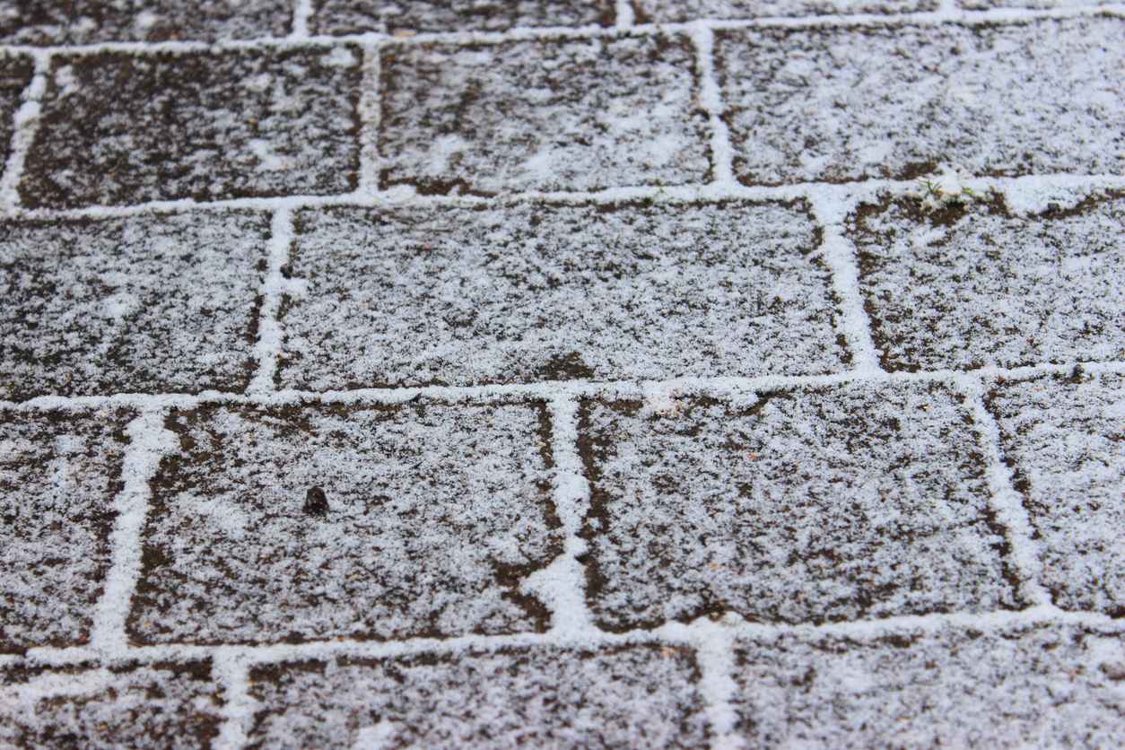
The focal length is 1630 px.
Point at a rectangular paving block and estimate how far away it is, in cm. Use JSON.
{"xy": [558, 297], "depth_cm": 70.2}
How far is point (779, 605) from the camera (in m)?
0.619
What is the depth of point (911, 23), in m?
0.798
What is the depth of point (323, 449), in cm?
66.1
